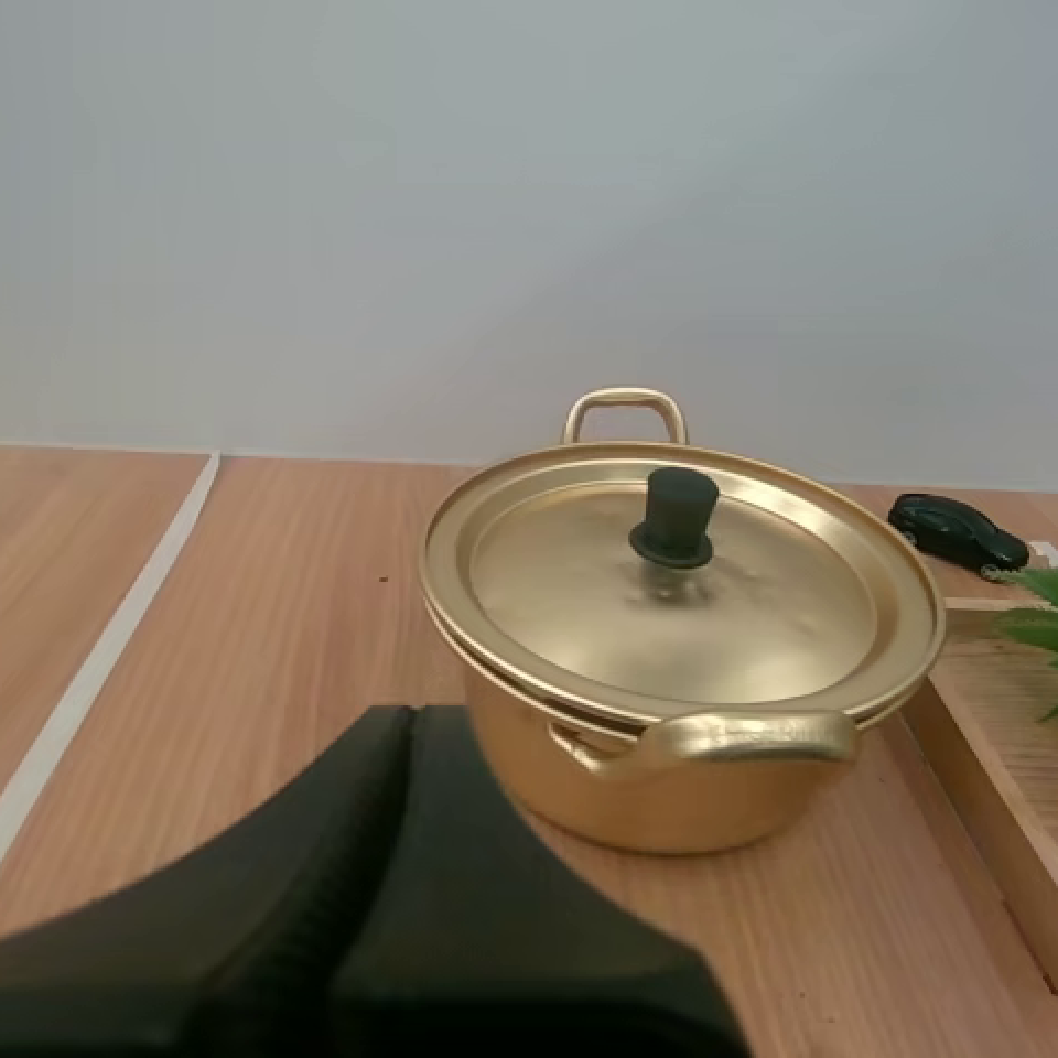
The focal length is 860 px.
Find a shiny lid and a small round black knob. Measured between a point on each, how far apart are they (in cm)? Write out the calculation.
Shiny lid: pixel (576, 578), depth ≈ 27.6 cm
Small round black knob: pixel (668, 538), depth ≈ 27.8 cm
Offset in the image plane ≈ 3.3 cm
Depth offset = 27.8 - 27.6 = 0.2 cm
Distance = √(offset in the image plane² + depth offset²) = √(3.3² + 0.2²) = 3.3 cm
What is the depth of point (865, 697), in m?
0.229
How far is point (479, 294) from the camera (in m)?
0.448
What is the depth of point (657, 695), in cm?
23.5
